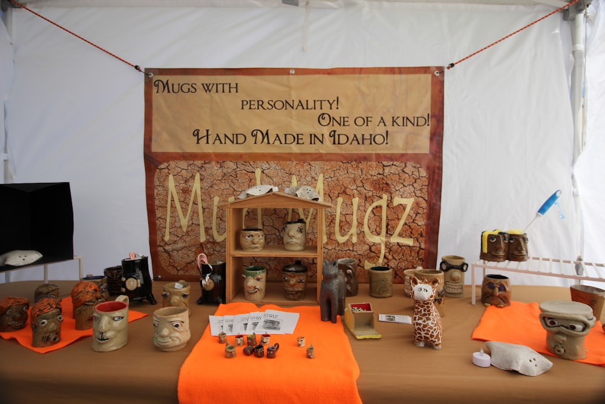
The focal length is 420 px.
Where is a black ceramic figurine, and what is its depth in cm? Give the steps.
Location: (332, 292)
Opposite edges: (331, 321), (333, 261)
Size in pixels = √((333 - 331)² + (321 - 261)²) = 60 px
True size ≈ 17.0 cm
Distance = focal length · true size / size in pixels = 420 · 17.0 / 60 = 119.0 cm
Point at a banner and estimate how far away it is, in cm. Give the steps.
Location: (291, 149)
Opposite edges: (146, 159), (439, 162)
Size in pixels = √((439 - 146)² + (162 - 159)²) = 293 px
True size ≈ 110.6 cm
Distance = focal length · true size / size in pixels = 420 · 110.6 / 293 = 158.5 cm
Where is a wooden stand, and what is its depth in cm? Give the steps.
Location: (268, 249)
Opposite edges: (260, 304), (278, 192)
Size in pixels = √((278 - 260)² + (304 - 192)²) = 113 px
True size ≈ 36.4 cm
Distance = focal length · true size / size in pixels = 420 · 36.4 / 113 = 135.3 cm
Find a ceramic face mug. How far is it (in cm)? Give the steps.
Location: (111, 324)
Opposite edges: (103, 351), (119, 295)
Size in pixels = √((119 - 103)² + (351 - 295)²) = 58 px
True size ≈ 13.9 cm
Distance = focal length · true size / size in pixels = 420 · 13.9 / 58 = 100.7 cm
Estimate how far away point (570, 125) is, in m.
1.542
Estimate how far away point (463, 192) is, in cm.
158.3
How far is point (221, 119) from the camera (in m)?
1.607
